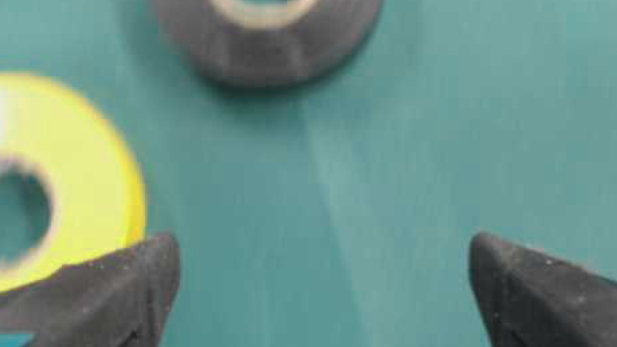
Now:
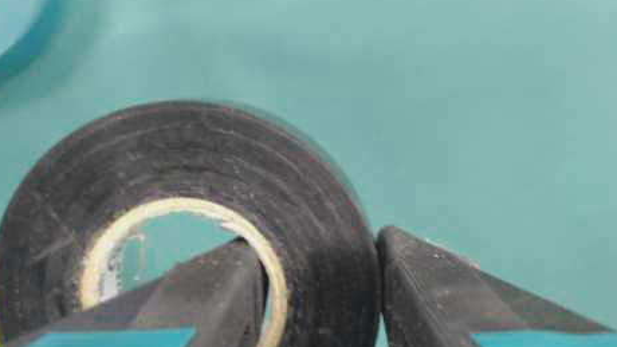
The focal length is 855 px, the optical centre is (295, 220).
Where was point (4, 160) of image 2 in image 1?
out of view
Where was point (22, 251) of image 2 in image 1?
moved
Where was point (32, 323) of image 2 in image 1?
on the gripper
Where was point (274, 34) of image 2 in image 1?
out of view
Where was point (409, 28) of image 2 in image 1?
out of view
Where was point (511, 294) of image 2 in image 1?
on the gripper
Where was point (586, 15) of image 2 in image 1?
out of view
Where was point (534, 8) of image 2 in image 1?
out of view
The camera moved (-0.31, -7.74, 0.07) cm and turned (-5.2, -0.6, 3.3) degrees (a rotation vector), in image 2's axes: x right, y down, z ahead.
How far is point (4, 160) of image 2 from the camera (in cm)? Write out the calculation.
Same point in image 1: out of view, so can't triangulate
Depth ~ 26.0 cm
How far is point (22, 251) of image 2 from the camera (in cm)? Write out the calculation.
Same point in image 1: it moved, so can't triangulate
Depth ~ 13.4 cm
